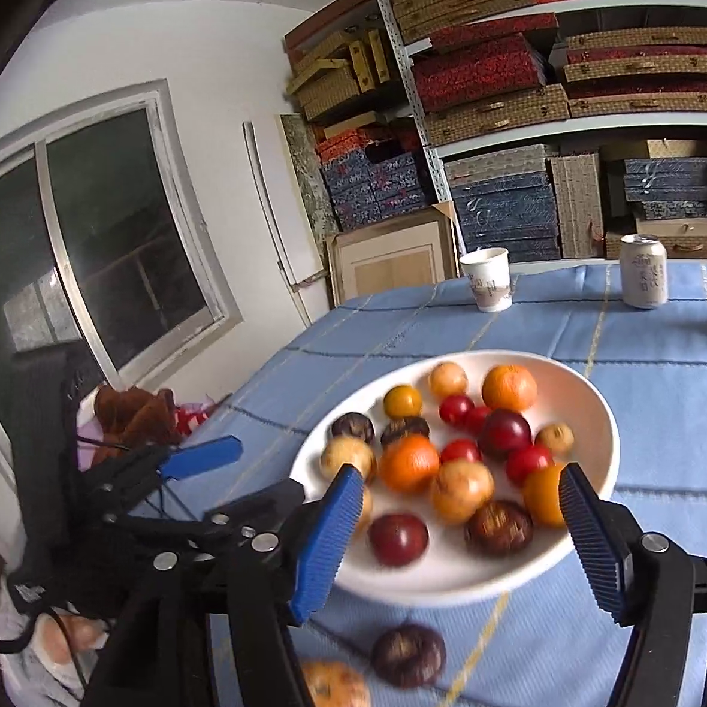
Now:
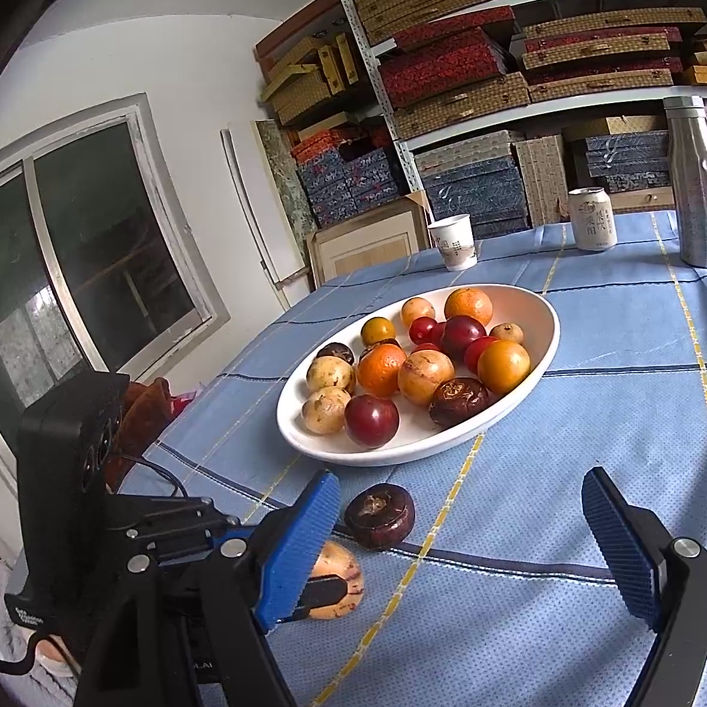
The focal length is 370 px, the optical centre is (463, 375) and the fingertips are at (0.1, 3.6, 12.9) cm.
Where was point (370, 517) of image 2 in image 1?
[398, 663]
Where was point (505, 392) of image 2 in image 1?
[553, 526]
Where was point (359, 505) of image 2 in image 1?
[385, 647]
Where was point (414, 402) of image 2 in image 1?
[447, 520]
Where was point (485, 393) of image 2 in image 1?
[529, 525]
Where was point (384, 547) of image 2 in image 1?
[411, 687]
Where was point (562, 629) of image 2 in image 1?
out of view
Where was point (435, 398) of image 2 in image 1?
[473, 523]
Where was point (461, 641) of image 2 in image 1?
out of view
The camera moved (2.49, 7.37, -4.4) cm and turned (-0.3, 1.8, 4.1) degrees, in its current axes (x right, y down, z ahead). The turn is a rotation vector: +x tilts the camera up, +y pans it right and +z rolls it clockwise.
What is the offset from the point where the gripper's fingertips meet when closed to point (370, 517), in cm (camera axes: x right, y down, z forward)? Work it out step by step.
In image 1: (398, 663)
Lens distortion: too large to triangulate
Estimated depth ≈ 19.3 cm
Right of the camera ≈ -5.2 cm
Down from the camera ≈ 8.0 cm
From the fingertips = (right, down, depth) - fingertips = (-5.2, 8.0, 19.3) - (0.1, 3.6, 12.9) = (-5.3, 4.4, 6.4) cm
If I closed now, would that point be between the fingertips? no
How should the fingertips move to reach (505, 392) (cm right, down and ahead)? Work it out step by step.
In image 1: (553, 526)
Lens distortion: too large to triangulate
Estimated depth ≈ 24.9 cm
Right of the camera = (x - centre x) × depth / focal length = (505 - 463) × 24.9 / 370 = 2.8 cm
Down from the camera = (y - centre y) × depth / focal length = (392 - 375) × 24.9 / 370 = 1.1 cm
From the fingertips = (right, down, depth) - fingertips = (2.8, 1.1, 24.9) - (0.1, 3.6, 12.9) = (2.7, -2.5, 12.0) cm
If I closed now, would that point be between the fingertips? no
